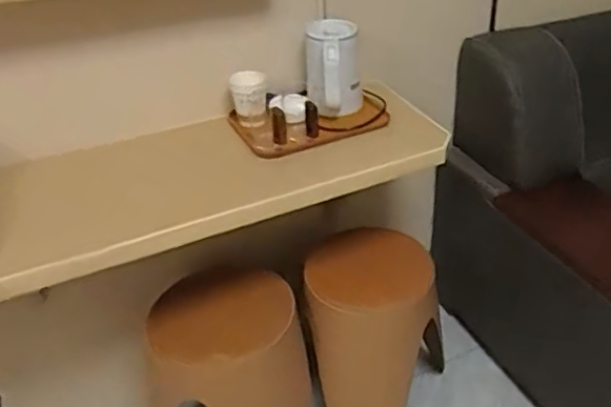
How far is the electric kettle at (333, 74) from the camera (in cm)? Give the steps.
Opposite edges: (328, 18), (336, 117)
Actual size ≈ 20.9 cm
Size in pixels = √((336 − 328)² + (117 − 18)²) = 99 px
Focal length ≈ 630 px
Depth = focal length × actual size / size in pixels = 630 × 20.9 / 99 = 133.0 cm
